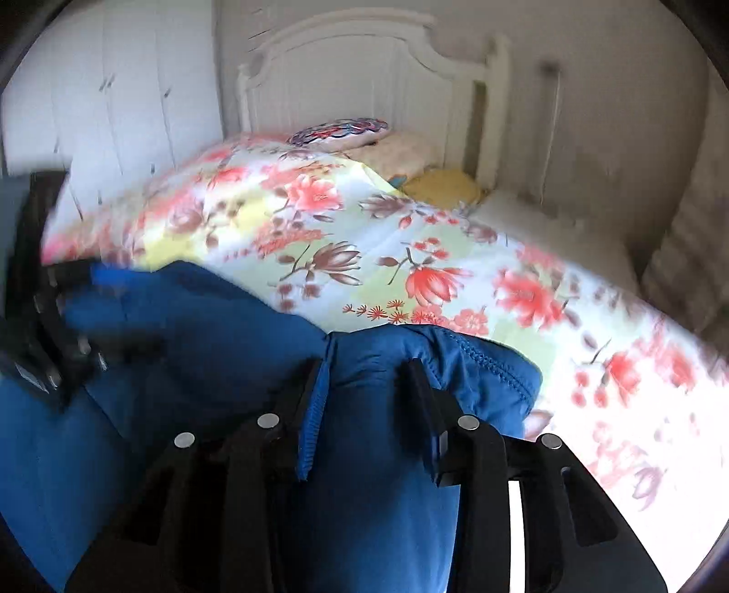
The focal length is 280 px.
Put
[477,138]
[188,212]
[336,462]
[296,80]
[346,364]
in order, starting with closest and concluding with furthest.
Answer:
[336,462], [346,364], [188,212], [477,138], [296,80]

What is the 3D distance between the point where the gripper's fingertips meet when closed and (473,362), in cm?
5.9

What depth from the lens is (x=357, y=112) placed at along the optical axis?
1.031 m

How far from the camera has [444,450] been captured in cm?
7.1

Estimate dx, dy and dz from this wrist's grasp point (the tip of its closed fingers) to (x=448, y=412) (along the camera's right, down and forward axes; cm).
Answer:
(2.5, -0.1, -4.6)

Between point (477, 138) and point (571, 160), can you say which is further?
point (477, 138)

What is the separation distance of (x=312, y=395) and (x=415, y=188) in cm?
93.6

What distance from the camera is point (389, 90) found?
2.914 feet

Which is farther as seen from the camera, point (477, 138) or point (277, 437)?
point (477, 138)

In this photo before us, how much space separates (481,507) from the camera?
4.4cm

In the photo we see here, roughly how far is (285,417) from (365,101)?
1265 millimetres

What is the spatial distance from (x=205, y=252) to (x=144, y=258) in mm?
91

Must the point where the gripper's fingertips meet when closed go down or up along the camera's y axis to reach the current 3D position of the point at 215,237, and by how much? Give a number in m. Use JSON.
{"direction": "up", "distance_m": 0.124}

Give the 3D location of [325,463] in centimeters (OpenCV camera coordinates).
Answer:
(-1.6, 6.2, 9.5)

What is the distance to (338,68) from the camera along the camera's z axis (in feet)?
3.062

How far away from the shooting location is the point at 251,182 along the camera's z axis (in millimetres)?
409

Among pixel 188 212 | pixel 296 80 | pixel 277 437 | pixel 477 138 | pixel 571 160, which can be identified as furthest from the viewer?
pixel 296 80

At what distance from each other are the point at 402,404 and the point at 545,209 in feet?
3.352

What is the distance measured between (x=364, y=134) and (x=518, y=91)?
58.7 cm

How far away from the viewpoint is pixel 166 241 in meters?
0.308

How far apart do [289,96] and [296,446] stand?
1.638 m

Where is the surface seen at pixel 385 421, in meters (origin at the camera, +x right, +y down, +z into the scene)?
(0.008, 0.048, 0.107)

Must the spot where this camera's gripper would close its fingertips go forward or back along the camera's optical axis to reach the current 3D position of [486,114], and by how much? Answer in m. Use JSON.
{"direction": "forward", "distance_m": 0.611}

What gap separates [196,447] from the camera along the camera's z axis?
61 mm

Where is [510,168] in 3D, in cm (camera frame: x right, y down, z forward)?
(51.3, -47.5, 82.4)

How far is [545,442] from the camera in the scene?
0.061 metres

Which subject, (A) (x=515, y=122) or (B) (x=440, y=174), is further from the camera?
(B) (x=440, y=174)
